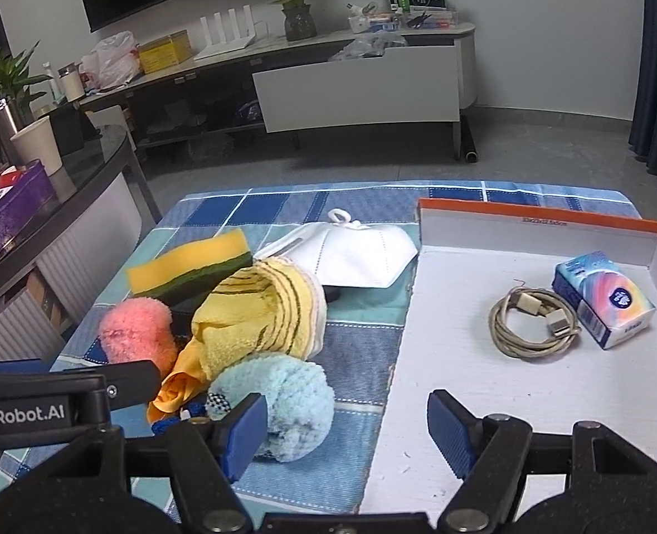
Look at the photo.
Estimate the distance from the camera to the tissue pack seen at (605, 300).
0.250 m.
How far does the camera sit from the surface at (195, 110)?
1.473 m.
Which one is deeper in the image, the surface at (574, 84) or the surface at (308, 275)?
The surface at (574, 84).
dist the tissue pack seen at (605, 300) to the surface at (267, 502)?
0.264 m.
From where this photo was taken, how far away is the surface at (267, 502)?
0.216 m.
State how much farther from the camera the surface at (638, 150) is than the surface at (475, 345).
0.912 m.
